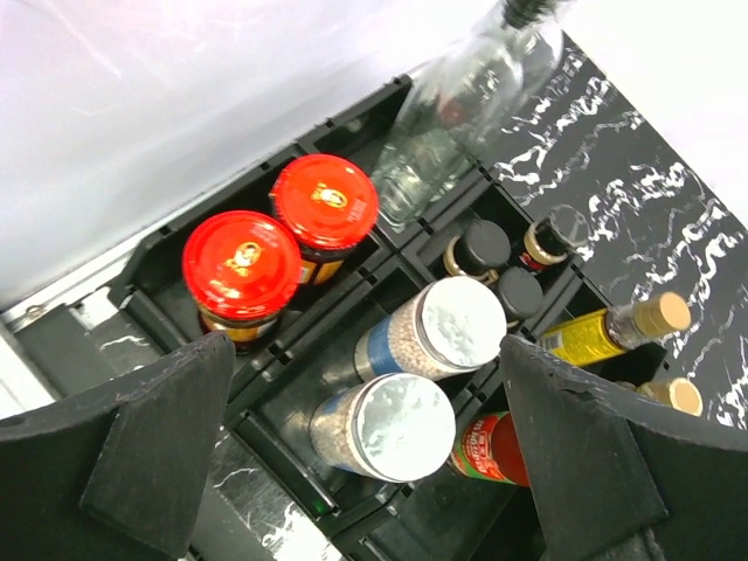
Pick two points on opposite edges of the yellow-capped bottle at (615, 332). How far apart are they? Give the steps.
Actual size ≈ 3.7 cm
Endpoints: (607, 308), (622, 353)
Apparent size = √((622 - 607)² + (353 - 308)²) = 47 px
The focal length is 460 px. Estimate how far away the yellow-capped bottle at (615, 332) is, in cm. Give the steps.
Distance = focal length × actual size / apparent size = 460 × 3.7 / 47 = 36.2 cm
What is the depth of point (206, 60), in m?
0.307
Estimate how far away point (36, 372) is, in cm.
33.9
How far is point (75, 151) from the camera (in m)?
0.293
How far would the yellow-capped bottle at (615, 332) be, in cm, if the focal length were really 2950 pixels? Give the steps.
Distance = focal length × actual size / apparent size = 2950 × 3.7 / 47 = 232.2 cm
